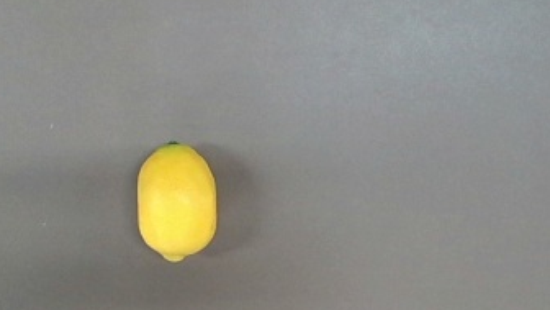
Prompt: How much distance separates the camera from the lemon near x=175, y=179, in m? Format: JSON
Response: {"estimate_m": 0.463}

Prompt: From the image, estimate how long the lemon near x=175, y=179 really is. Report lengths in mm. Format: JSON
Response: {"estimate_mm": 90}

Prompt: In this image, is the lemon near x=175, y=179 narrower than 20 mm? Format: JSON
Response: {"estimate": false}

